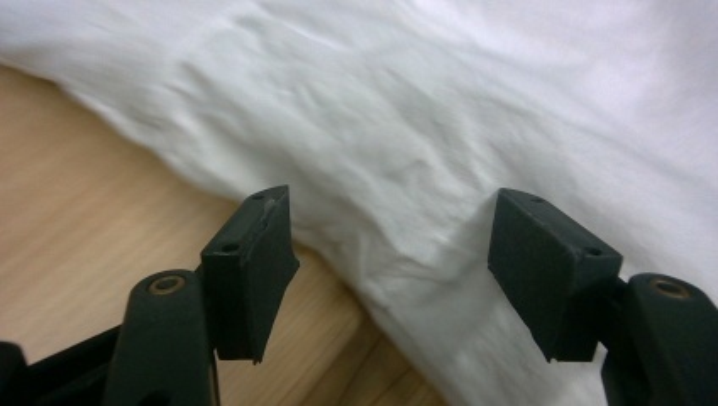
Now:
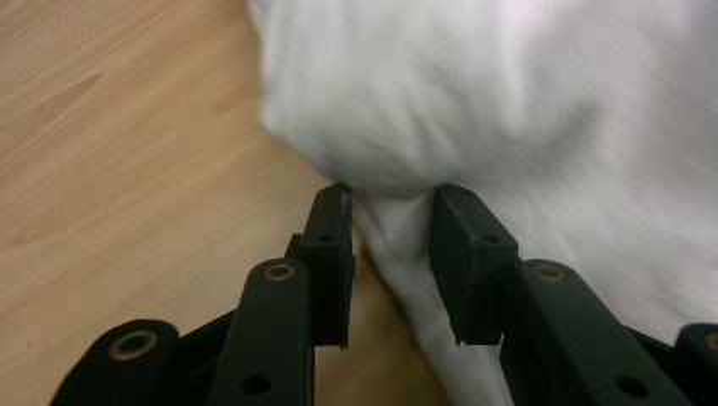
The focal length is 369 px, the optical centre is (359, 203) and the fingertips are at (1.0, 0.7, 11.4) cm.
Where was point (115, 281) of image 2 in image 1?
out of view
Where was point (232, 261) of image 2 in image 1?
out of view
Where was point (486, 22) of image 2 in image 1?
[67, 39]
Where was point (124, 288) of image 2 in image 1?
out of view
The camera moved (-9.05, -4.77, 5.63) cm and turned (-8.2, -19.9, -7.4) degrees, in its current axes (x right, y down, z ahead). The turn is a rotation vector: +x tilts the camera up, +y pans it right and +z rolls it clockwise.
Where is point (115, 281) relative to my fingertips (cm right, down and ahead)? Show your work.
In image 1: out of view, so can't triangulate
Depth by eye: about 12.6 cm
Right of the camera = (x - centre x) * depth / focal length = (115 - 359) * 12.6 / 369 = -8.3 cm
Down from the camera = (y - centre y) * depth / focal length = (281 - 203) * 12.6 / 369 = 2.7 cm
From the fingertips = (right, down, depth) - fingertips = (-8.3, 2.7, 12.6) - (1.0, 0.7, 11.4) = (-9.3, 2.0, 1.2) cm
Would closing now pinch that exact spot? no
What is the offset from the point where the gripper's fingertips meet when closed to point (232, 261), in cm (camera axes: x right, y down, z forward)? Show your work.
In image 1: out of view, so can't triangulate
Depth by eye: about 12.1 cm
Right of the camera = (x - centre x) * depth / focal length = (232 - 359) * 12.1 / 369 = -4.2 cm
Down from the camera = (y - centre y) * depth / focal length = (261 - 203) * 12.1 / 369 = 1.9 cm
From the fingertips = (right, down, depth) - fingertips = (-4.2, 1.9, 12.1) - (1.0, 0.7, 11.4) = (-5.2, 1.2, 0.7) cm
Would closing now pinch that exact spot? no
